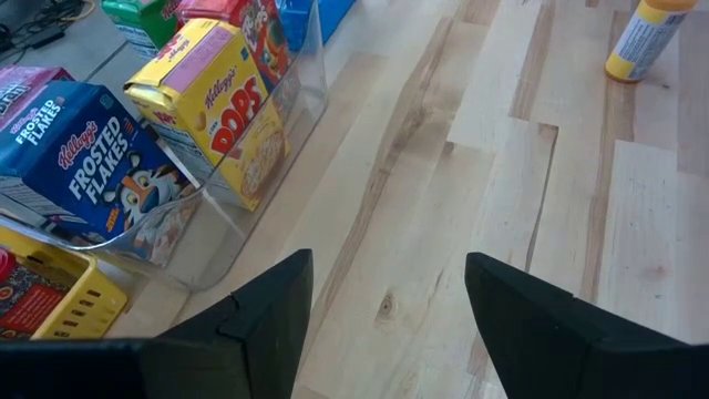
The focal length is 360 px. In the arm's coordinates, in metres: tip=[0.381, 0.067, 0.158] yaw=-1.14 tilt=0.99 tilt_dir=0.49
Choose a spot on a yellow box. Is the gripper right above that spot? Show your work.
Yellow box: pixel (197, 93)
Going straight down, the gripper lands at: (395, 370)
Gap right in the picture ≈ -0.108 m
Gap up in the picture ≈ 0.127 m
Picture right, in the arm's axes = (cos(yaw), sin(yaw)) = (cos(-1.14), sin(-1.14)) = (0.418, -0.909)
Picture up, in the arm's axes = (-sin(yaw), cos(yaw)) = (0.909, 0.418)
Move = gap right × picture right + gap up × picture up = -0.108 × (0.418, -0.909) + 0.127 × (0.909, 0.418) = (0.070, 0.151) m
Target = tip + move = (0.381, 0.067) + (0.070, 0.151) = (0.451, 0.218) m
Distance to move = √(0.070² + 0.151²) = 0.166 m
Lined up (within 0.02 m)? 0.166 ≥ 0.02, so no
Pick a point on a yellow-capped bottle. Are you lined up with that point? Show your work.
Yellow-capped bottle: pixel (658, 17)
Going straight down, the gripper lands at: (395, 370)
Gap right in the picture ≈ 0.220 m
Gap up in the picture ≈ 0.235 m
Picture right, in the arm's axes = (cos(yaw), sin(yaw)) = (cos(-1.14), sin(-1.14)) = (0.418, -0.909)
Picture up, in the arm's axes = (-sin(yaw), cos(yaw)) = (0.909, 0.418)
Move = gap right × picture right + gap up × picture up = 0.220 × (0.418, -0.909) + 0.235 × (0.909, 0.418) = (0.306, -0.102) m
Target = tip + move = (0.381, 0.067) + (0.306, -0.102) = (0.687, -0.035) m
Distance to move = √(0.306² + (-0.102)²) = 0.323 m
Lined up (within 0.02 m)? 0.323 ≥ 0.02, so no
